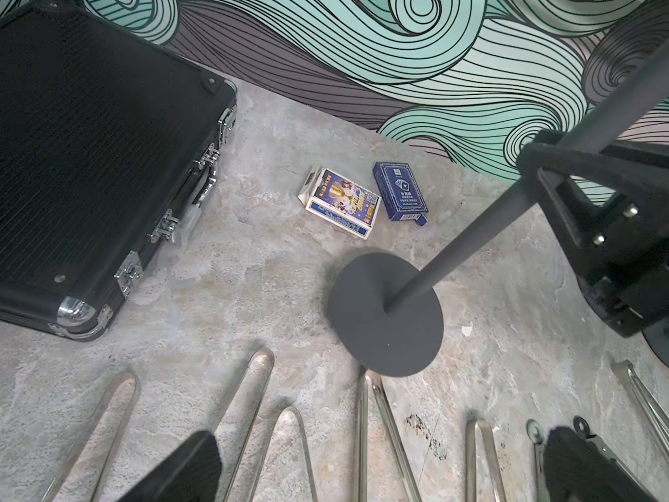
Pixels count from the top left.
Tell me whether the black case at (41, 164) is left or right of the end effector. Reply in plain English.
Relative to the end effector, the black case at (41, 164) falls on the left.
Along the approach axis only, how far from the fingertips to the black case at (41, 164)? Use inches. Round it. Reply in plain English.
Looking down the gripper's axis, the fingertips are behind the black case at (41, 164) by 9 inches.
